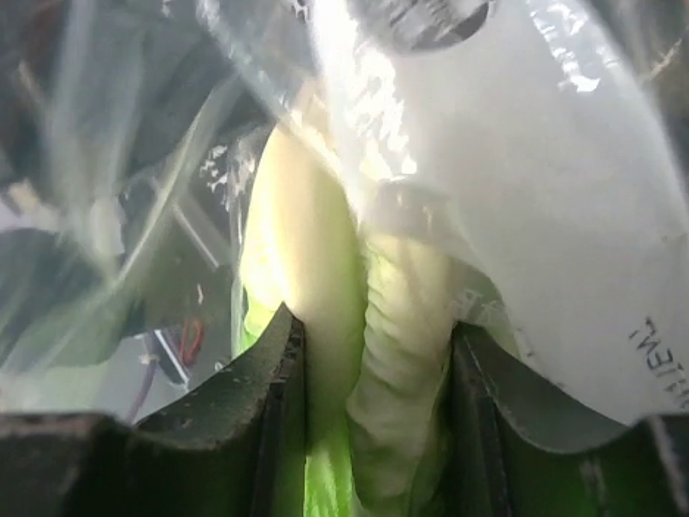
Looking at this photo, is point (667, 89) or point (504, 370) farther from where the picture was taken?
point (667, 89)

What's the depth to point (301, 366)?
10 centimeters

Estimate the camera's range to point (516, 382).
9 centimeters

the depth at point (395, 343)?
12 centimeters

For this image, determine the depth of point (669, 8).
20 centimeters

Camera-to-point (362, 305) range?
13 centimeters

